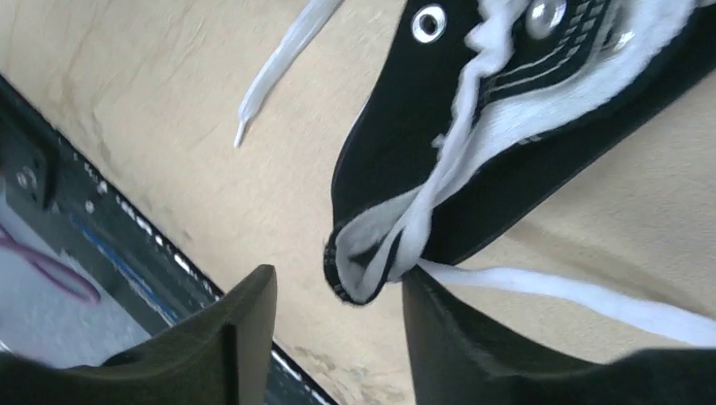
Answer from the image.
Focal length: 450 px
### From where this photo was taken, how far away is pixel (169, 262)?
Roughly 29.7 cm

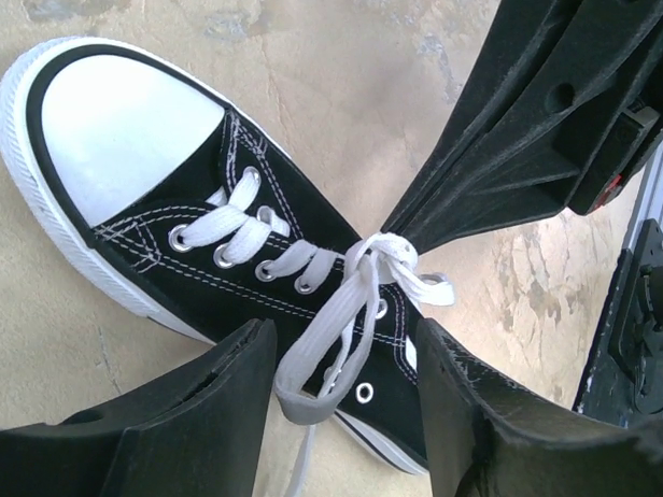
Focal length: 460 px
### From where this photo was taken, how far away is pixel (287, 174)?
Roughly 20.2 cm

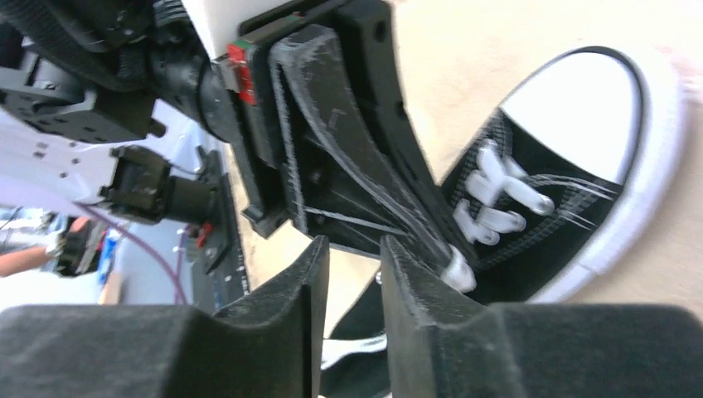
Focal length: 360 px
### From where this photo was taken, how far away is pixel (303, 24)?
Roughly 11.6 cm

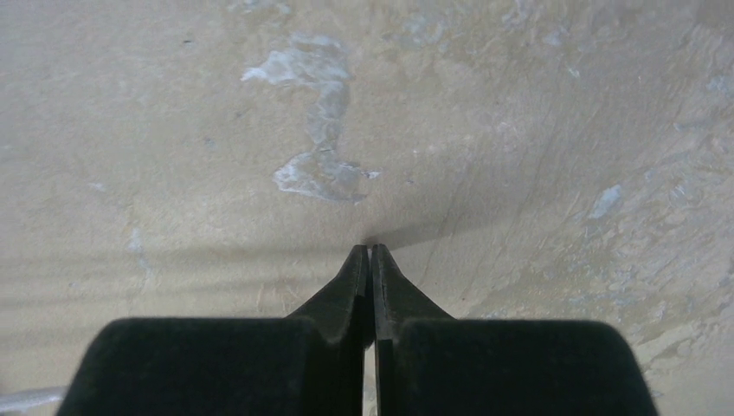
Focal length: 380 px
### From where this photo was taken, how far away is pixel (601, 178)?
Roughly 14.5 cm

